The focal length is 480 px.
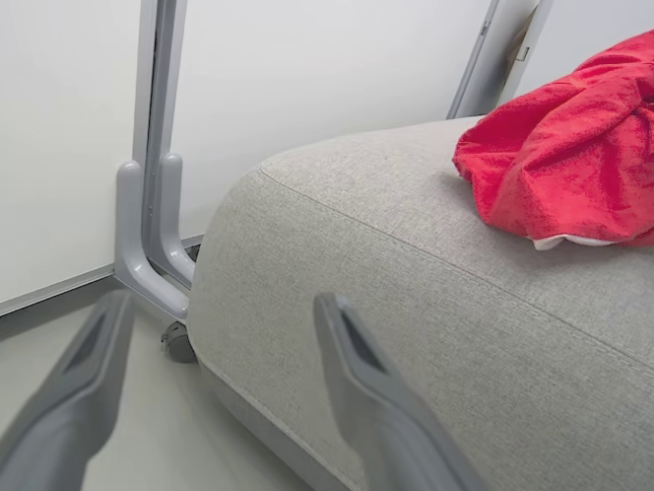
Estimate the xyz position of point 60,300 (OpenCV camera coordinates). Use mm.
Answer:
(-425, 87, 712)

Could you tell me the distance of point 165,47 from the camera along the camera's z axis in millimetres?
626

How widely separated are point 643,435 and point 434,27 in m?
1.102

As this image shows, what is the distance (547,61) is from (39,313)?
52.13 inches

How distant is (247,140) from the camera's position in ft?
2.802

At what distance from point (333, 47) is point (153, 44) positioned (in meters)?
0.407

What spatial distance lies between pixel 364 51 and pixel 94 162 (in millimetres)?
629

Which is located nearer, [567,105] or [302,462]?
[567,105]

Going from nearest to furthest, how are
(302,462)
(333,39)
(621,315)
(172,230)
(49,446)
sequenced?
(49,446) → (621,315) → (302,462) → (172,230) → (333,39)

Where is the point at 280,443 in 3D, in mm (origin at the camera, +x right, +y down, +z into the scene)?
(-47, 205, 489)

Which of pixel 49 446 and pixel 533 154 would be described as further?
pixel 533 154

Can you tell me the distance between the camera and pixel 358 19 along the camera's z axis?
0.946 meters

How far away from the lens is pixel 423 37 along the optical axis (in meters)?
1.185

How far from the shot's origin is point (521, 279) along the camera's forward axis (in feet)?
1.159

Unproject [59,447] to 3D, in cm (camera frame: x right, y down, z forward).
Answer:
(-3.8, 2.9, 6.2)

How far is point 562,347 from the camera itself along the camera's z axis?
1.065ft

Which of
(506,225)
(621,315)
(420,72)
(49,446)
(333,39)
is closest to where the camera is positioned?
(49,446)

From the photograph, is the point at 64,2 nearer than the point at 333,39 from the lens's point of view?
Yes

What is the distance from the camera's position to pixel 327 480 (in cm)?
45.6

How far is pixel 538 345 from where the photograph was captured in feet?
1.078

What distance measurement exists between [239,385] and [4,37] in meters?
0.432

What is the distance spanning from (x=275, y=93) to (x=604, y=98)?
0.586 meters

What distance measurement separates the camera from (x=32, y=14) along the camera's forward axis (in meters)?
0.460
